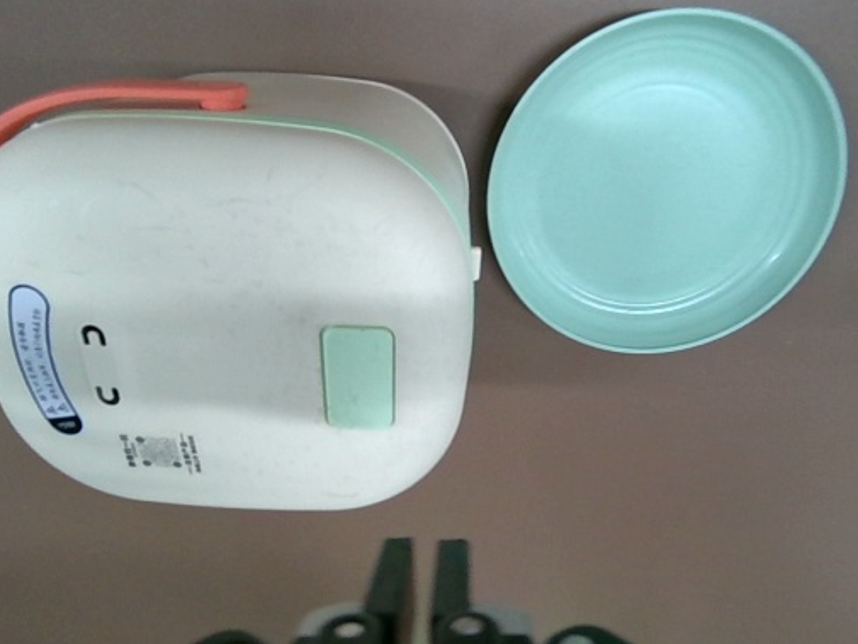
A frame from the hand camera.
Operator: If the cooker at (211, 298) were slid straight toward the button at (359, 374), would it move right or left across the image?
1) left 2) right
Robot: 2
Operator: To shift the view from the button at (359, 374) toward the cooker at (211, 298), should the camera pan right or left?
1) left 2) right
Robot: 1
